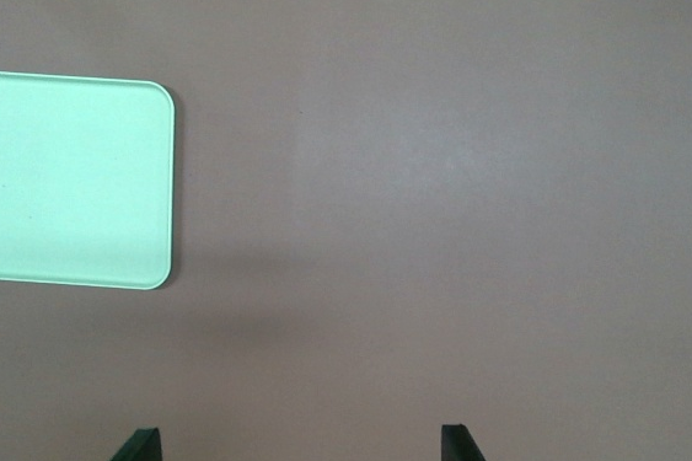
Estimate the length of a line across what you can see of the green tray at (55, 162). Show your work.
Physical span ≈ 26.7 cm
Edges: (46, 281), (59, 76)
Span in pixels = sqrt((59 - 46)^2 + (281 - 76)^2) = 205 px
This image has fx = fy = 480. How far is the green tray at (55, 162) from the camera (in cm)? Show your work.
Depth = focal length * physical span / span in pixels = 480 * 26.7 / 205 = 62.5 cm
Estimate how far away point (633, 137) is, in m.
0.597
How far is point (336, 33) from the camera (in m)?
0.587
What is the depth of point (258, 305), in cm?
63.7
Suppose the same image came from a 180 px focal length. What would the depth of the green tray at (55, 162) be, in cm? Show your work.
Depth = focal length * physical span / span in pixels = 180 * 26.7 / 205 = 23.4 cm
